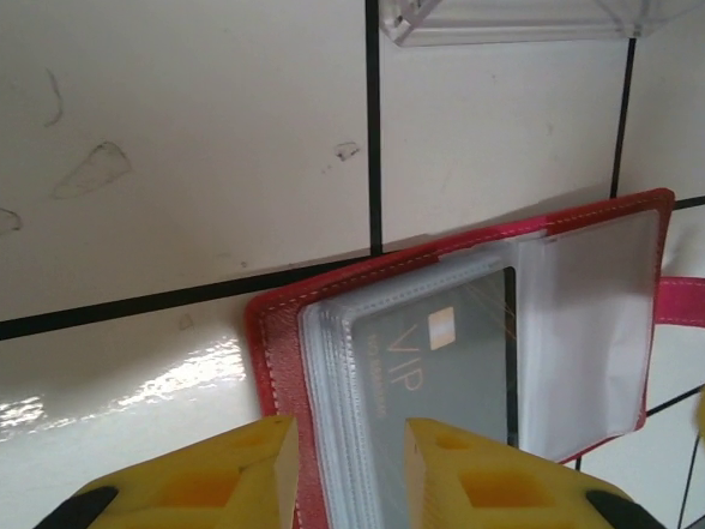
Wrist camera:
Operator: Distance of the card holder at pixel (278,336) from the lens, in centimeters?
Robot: 11.5 cm
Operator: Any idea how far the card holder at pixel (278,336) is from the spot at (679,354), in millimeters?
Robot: 206 mm
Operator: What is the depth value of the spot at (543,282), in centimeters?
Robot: 15.6 cm
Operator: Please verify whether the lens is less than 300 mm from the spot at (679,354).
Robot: yes
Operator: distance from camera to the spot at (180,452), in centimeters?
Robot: 7.3 cm
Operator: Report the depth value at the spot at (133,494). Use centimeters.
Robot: 6.2 cm
